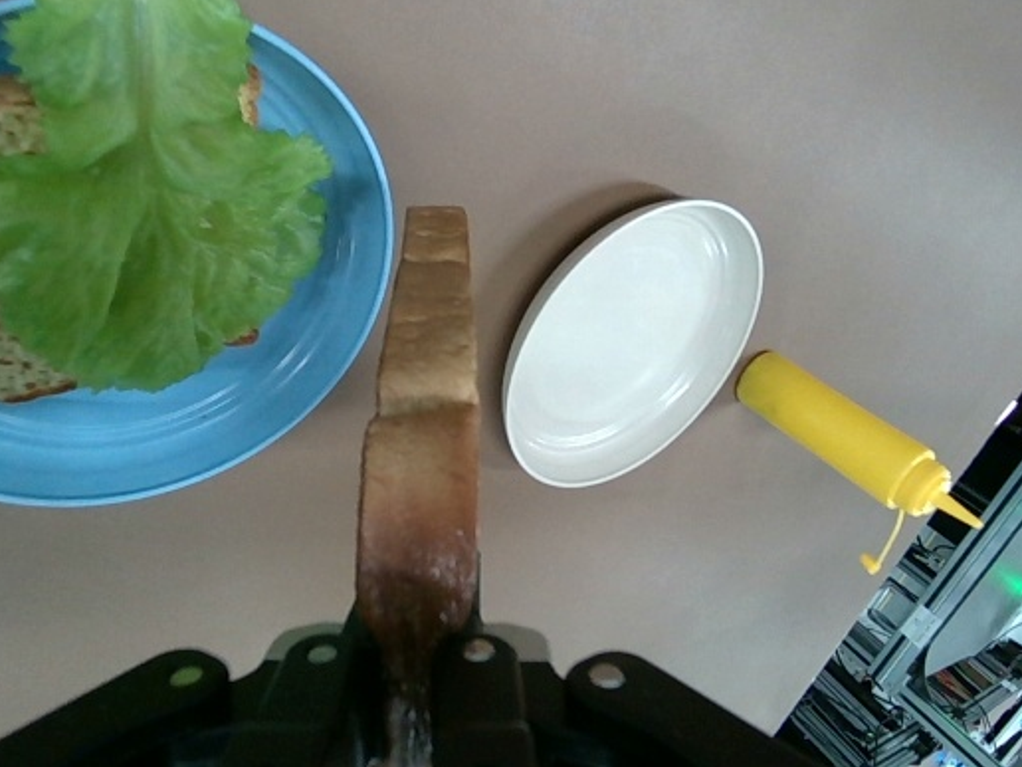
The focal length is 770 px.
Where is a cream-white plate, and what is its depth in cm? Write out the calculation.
Location: (632, 333)
Opposite edges: (516, 453), (747, 222)
Size in pixels = sqrt((747 - 516)^2 + (453 - 222)^2) = 327 px
Actual size ≈ 19.4 cm
Depth = focal length * actual size / size in pixels = 770 * 19.4 / 327 = 45.7 cm
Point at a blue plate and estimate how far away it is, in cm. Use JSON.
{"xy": [78, 446], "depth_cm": 31.1}
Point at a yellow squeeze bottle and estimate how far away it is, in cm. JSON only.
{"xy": [884, 460], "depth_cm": 52.0}
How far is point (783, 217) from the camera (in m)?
0.519
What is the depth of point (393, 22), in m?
0.306
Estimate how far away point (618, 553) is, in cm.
62.9
